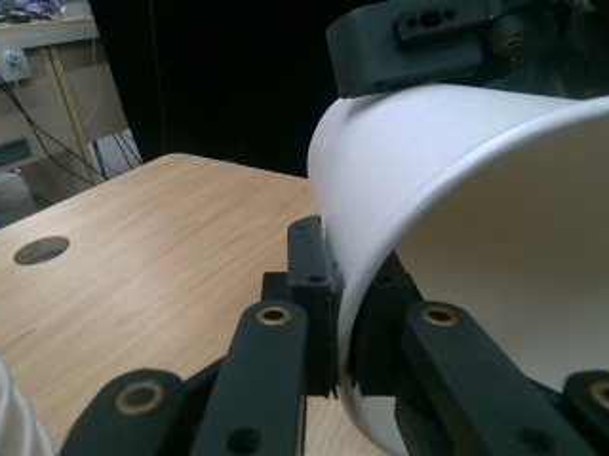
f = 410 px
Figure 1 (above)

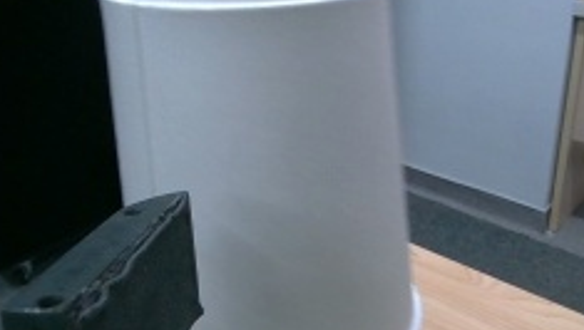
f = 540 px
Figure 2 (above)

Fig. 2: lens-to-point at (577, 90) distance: 142 cm.
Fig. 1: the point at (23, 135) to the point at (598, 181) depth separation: 122 cm.
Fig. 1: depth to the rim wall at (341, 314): 8 cm.
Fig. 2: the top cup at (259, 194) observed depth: 13 cm.
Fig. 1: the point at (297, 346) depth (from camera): 6 cm.
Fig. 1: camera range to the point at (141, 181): 51 cm.
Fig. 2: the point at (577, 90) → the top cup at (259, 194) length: 154 cm.
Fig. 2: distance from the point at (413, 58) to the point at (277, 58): 175 cm.
